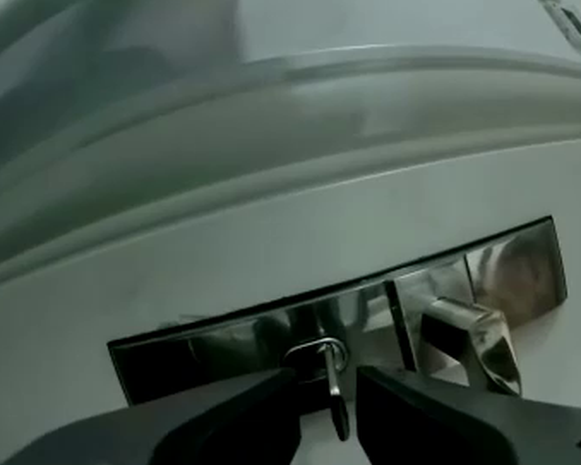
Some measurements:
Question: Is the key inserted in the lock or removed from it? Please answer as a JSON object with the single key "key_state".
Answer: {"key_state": "inserted"}

Question: Could you check if the spot at x=434, y=193 is closer to the camera than 20 centimeters? Yes or no?
Answer: Yes.

Question: Which is farther away in this picture, the spot at pixel x=215, y=350 or the handle at pixel x=482, y=340?
Answer: The spot at pixel x=215, y=350.

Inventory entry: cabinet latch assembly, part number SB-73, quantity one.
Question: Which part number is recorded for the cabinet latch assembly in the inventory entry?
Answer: Part number SB-73

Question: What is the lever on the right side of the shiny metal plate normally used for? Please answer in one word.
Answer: Opening

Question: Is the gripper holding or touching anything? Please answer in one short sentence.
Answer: The gripper's fingers are positioned on either side of a key, but it is unclear whether they are touching it.

Question: how far is it the spot at pixel x=215, y=350 to the spot at x=400, y=47
Round it.
Answer: 26 centimeters.

